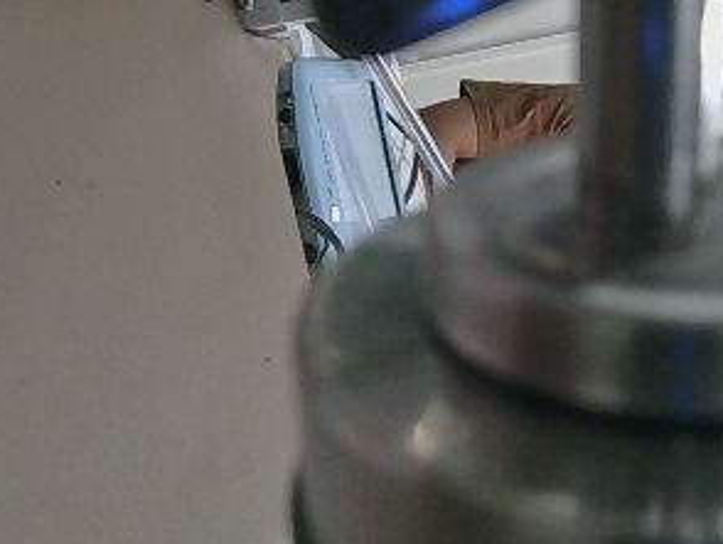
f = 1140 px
**Question:** Are the camera and pixel (x=429, y=210) separated by more than 400 mm? True or false?
**Answer:** False.

**Question:** Could you tell me how far apart pixel (x=180, y=498) and pixel (x=618, y=107) really are (millimeters)? Tell me briefly.
**Answer:** ~345 mm

**Question:** For this image, determine the depth of pixel (x=532, y=500). In millimeters, please. Tell me briefly.
**Answer:** Estimated at 145 mm.

**Question:** I need to know if pixel (x=616, y=144) is closer than 80 mm to the camera. True or false?
**Answer:** False.

**Question:** Find the depth of pixel (x=618, y=107). In millimeters, please. Tell me briefly.
**Answer:** Roughly 158 mm from the viewpoint.

**Question:** Tell me the distance between the camera and pixel (x=613, y=272). In millimeters, please. Answer in a sentence.
**Answer:** It's 158 mm away.

**Question:** distance from camera to pixel (x=515, y=513) (millimeters)? Answer in a sentence.
**Answer:** It's about 145 mm away.

